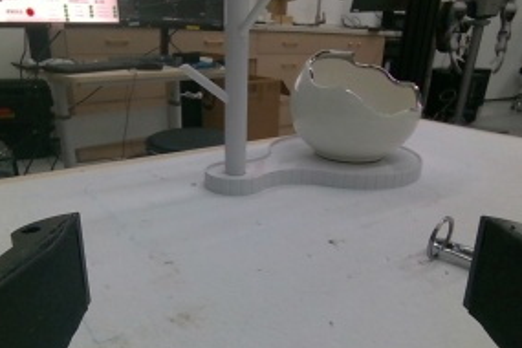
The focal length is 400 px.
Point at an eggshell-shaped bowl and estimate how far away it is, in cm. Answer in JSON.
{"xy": [356, 108], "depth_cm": 36.8}
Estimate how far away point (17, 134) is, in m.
2.18
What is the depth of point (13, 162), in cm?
147.5
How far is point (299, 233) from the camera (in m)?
0.29
